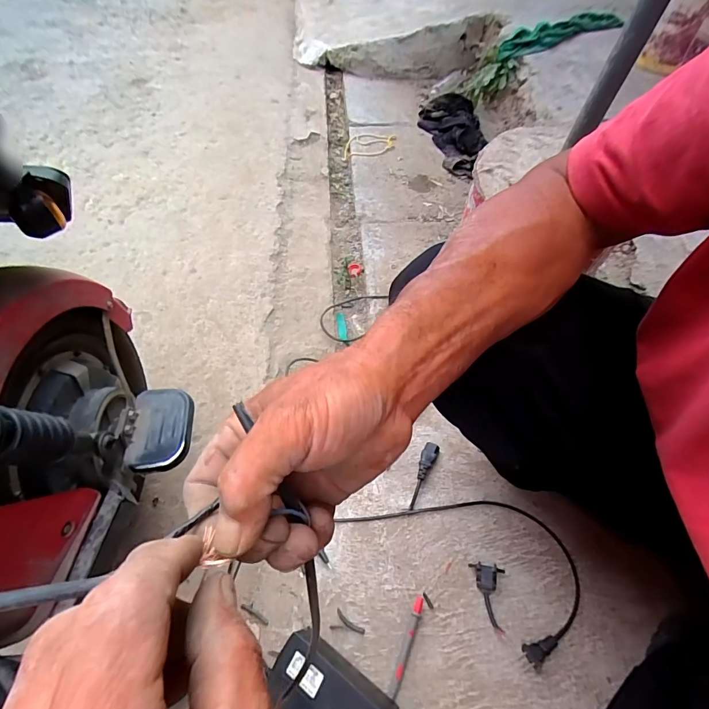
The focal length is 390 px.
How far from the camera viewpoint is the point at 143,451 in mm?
466

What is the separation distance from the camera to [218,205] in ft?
3.70

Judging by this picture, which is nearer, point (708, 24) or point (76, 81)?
point (708, 24)

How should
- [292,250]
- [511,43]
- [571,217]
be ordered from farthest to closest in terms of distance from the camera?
[511,43], [292,250], [571,217]

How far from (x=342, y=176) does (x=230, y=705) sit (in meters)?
1.37

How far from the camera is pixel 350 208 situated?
46.06 inches

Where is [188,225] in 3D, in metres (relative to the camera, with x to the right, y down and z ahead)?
(-0.459, -0.357, 1.071)

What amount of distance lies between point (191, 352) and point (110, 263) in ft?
1.27

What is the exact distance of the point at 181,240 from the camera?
1.03 meters

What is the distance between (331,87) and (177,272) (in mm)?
1237

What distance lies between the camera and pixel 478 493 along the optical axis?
596mm

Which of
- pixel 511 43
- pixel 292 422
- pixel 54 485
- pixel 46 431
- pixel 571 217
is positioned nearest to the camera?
pixel 292 422

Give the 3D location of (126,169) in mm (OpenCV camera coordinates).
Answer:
(-716, -581, 1216)

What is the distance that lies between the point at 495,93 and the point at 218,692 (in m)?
1.83

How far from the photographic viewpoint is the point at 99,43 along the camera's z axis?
1746 mm

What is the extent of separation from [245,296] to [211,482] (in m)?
0.78

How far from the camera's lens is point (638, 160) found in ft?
0.78

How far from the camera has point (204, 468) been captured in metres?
0.19

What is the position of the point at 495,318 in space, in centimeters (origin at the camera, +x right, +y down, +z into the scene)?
(9.2, -2.4, 25.4)

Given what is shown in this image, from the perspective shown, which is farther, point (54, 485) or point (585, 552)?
point (585, 552)

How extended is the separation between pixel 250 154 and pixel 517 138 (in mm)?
905

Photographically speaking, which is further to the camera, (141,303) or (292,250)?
(292,250)

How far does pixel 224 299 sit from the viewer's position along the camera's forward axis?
91.9 cm
